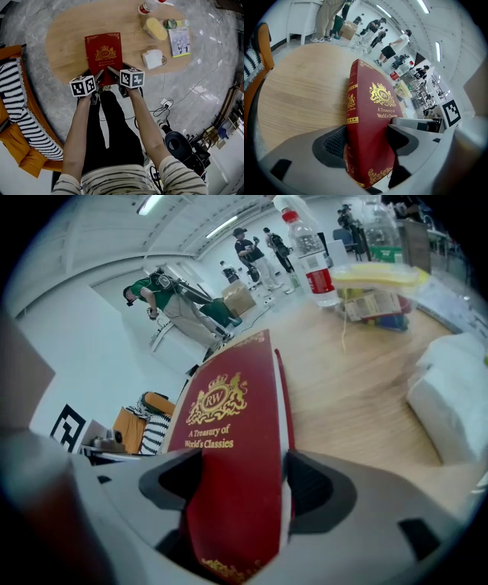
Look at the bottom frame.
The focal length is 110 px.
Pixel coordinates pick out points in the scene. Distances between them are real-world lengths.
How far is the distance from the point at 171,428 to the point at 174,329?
1.445 meters

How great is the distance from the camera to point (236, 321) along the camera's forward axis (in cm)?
198.2

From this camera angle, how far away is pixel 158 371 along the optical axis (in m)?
1.428

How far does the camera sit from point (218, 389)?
12.4cm

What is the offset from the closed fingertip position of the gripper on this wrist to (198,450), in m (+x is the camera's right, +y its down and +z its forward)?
(-0.030, -0.007, -0.023)

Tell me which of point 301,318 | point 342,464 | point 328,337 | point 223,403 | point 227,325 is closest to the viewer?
point 342,464

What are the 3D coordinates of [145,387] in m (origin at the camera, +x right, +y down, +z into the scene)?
(-1.271, -0.067, 1.216)

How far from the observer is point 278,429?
76 mm

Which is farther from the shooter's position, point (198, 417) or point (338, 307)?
point (338, 307)

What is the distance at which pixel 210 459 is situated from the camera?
0.090 meters

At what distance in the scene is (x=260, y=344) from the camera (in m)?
0.125

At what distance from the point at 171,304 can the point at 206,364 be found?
1.536 m

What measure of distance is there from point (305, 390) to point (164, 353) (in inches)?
69.76

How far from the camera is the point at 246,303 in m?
2.155

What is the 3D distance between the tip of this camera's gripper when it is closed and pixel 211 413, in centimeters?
4.1

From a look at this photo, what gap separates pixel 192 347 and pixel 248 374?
5.391ft

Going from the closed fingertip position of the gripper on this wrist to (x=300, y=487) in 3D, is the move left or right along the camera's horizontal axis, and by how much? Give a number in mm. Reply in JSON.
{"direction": "right", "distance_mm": 41}

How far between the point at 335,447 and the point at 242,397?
11.2 centimetres

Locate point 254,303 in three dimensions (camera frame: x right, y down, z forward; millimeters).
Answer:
(226, -1986, 2189)

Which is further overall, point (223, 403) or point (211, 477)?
point (223, 403)

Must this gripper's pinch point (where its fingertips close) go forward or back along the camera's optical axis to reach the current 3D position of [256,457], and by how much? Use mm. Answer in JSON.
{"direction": "back", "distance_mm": 34}

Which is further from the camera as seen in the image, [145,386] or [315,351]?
[145,386]

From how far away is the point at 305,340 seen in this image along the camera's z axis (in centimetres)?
19.5

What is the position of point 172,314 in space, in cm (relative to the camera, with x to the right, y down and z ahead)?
(-87.4, -95.2, 112.1)

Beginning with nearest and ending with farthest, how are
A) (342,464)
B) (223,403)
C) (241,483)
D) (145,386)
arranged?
(342,464) → (241,483) → (223,403) → (145,386)

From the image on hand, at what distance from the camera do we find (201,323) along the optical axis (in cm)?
140.9

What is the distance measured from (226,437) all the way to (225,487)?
39 millimetres
